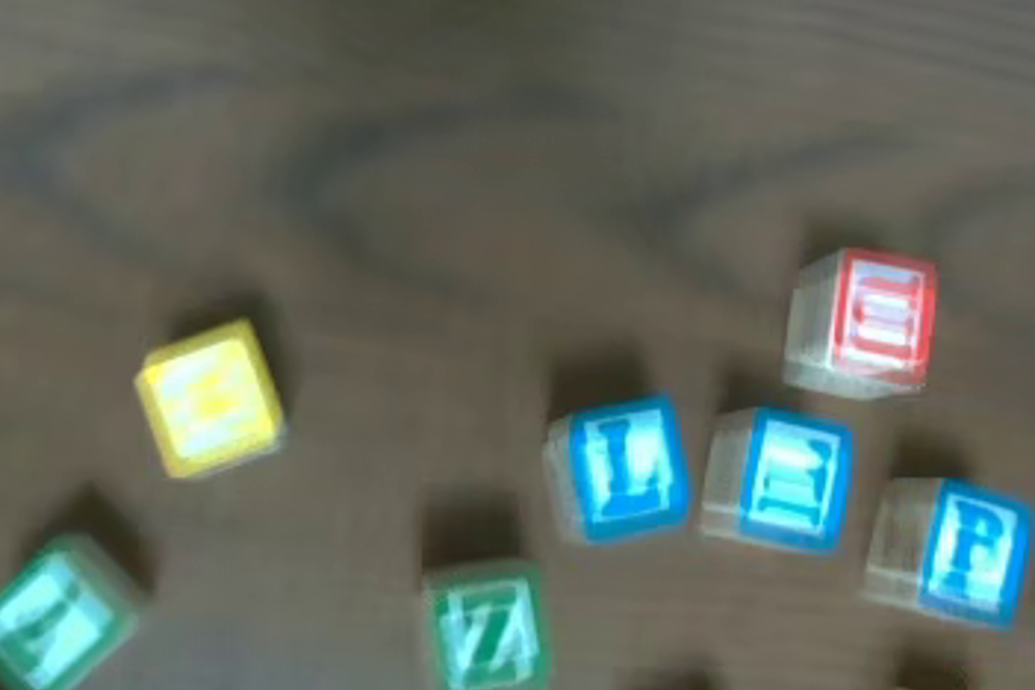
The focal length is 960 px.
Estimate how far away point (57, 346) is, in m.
0.28
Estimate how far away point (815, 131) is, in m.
0.31
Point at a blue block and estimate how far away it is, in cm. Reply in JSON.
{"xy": [974, 558], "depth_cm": 27.4}
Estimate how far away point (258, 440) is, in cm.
25.7
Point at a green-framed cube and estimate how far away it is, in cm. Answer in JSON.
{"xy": [57, 620], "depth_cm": 24.9}
